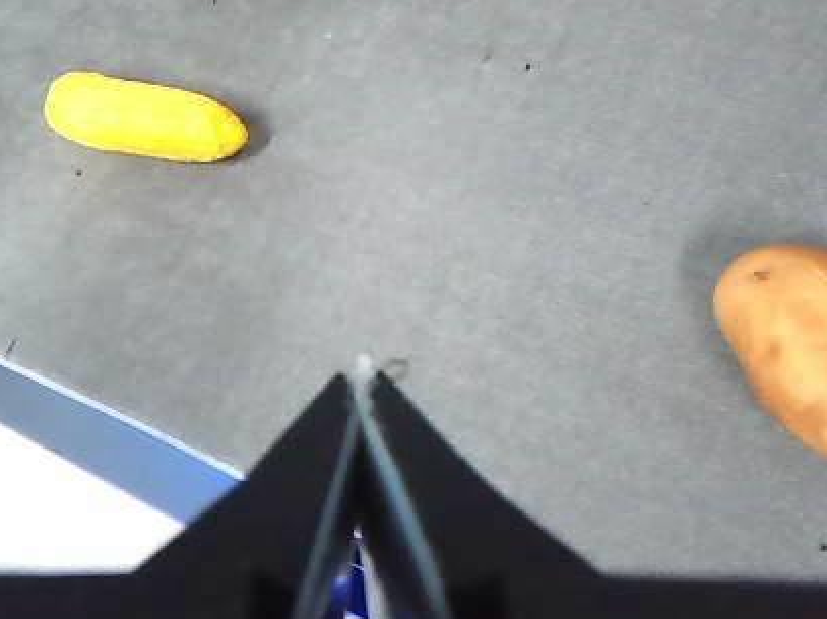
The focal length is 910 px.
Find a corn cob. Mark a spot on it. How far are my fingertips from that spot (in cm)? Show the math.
Where the fingertips would meet: pixel (362, 395), depth ≈ 13.4 cm
Corn cob: pixel (147, 118), depth ≈ 51.3 cm
Forward = object depth - fingertip depth = 51.3 - 13.4 = 37.9 cm
Right of the fingertips ≈ -12.1 cm
Down from the fingertips ≈ -8.2 cm
Distance = √(forward² + right² + down²) = √(37.9² + (-12.1)² + (-8.2)²) = 40.6 cm
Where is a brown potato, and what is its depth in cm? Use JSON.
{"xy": [825, 350], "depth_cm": 33.8}
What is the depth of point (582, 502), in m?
0.396
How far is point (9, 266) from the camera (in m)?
0.550
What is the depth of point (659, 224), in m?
0.436
